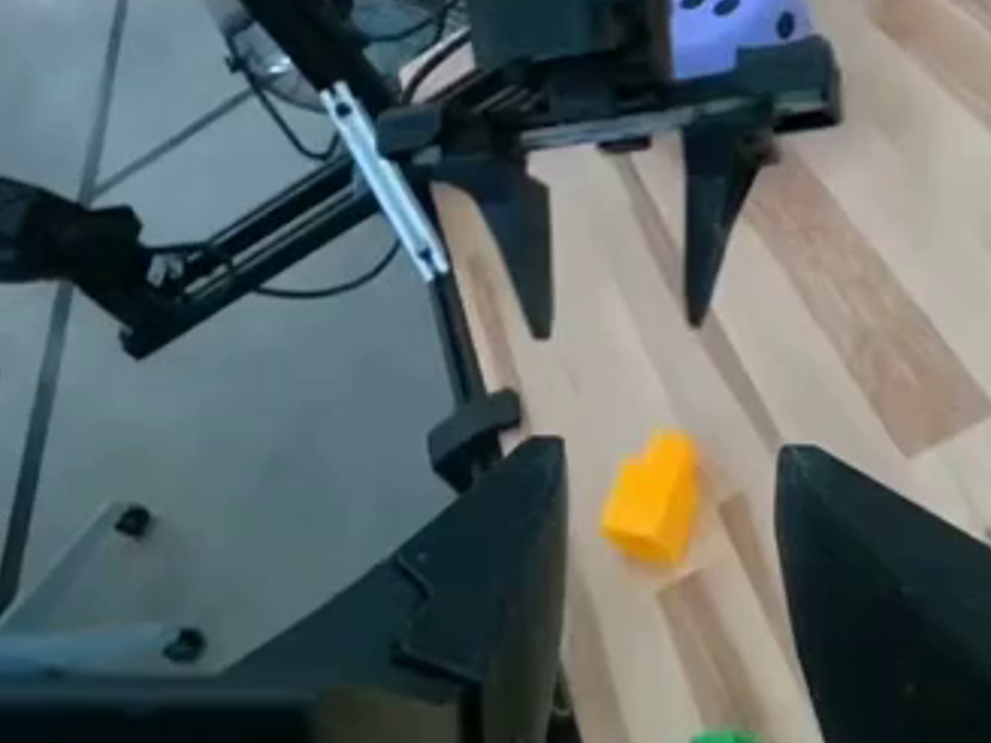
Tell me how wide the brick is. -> About 4.2 cm, judging by the image.
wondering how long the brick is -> I'd say 6.5 cm.
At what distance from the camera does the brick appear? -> Roughly 45.6 cm from the viewpoint.
